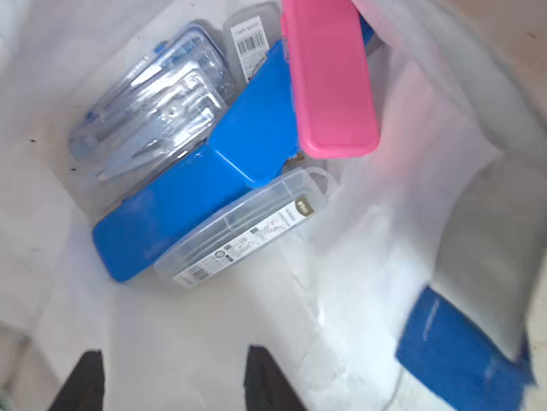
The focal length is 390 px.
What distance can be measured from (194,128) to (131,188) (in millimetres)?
70

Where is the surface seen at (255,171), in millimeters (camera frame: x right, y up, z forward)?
(-14, 22, 268)

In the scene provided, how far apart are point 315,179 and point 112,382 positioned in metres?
0.165

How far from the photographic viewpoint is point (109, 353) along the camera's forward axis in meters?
0.216

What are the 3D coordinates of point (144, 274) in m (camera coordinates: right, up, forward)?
(-0.094, -0.047, 0.278)

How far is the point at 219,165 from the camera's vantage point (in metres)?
0.271

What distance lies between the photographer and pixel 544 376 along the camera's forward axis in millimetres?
328

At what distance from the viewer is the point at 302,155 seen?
268 millimetres

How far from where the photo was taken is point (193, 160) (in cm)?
27.4

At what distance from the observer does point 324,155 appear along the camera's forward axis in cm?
22.8

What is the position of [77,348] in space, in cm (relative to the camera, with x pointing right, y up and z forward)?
(-9.8, -6.8, 18.7)

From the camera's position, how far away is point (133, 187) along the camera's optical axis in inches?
11.93

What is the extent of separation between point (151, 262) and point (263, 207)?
3.51 inches

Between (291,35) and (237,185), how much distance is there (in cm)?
9.6

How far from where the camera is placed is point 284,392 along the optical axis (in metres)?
0.088

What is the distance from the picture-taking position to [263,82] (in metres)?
0.261
